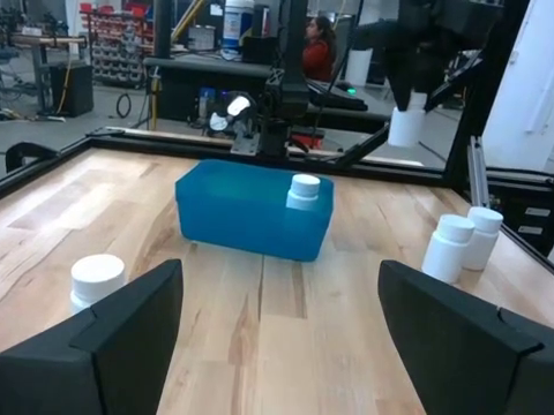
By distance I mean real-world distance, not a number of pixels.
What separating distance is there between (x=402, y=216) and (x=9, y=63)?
4.138m

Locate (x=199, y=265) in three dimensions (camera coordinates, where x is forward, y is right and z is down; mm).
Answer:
(429, -91, 68)

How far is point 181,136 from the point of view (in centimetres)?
83.0

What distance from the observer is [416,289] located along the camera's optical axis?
89 mm

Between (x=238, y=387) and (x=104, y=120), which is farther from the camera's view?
(x=104, y=120)

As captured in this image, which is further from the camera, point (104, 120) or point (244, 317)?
point (104, 120)

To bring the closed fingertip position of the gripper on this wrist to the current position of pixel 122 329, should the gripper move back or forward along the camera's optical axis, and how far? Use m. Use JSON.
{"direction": "back", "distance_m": 0.045}

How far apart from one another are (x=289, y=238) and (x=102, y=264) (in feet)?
0.737

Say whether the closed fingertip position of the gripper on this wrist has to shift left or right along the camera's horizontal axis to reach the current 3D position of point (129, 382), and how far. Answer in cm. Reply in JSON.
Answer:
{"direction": "left", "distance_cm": 2.9}

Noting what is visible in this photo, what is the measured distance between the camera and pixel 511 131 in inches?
126.95

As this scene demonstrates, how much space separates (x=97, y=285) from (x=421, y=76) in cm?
43.4

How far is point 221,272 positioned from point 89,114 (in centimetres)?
364.8

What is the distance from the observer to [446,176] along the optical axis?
31.90 inches

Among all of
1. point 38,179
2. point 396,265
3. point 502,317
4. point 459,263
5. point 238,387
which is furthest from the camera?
point 38,179

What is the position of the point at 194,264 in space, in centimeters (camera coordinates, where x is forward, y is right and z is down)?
(43.0, -9.7, 6.7)

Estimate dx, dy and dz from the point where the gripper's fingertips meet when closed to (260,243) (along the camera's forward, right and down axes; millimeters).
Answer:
(351, -23, 25)

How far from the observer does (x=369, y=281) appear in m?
0.450

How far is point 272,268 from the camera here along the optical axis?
44.4 cm

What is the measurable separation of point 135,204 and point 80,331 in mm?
511

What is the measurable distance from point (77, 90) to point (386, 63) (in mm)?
3633

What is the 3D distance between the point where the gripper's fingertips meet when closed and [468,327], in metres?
0.051

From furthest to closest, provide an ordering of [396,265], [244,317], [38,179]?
[38,179] > [244,317] > [396,265]

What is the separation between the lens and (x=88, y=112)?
3.553 metres

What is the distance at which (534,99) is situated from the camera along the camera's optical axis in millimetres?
3085

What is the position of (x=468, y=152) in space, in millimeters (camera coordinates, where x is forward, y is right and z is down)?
(779, 382, -110)

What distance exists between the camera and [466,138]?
78.0 centimetres

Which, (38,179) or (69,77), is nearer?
(38,179)
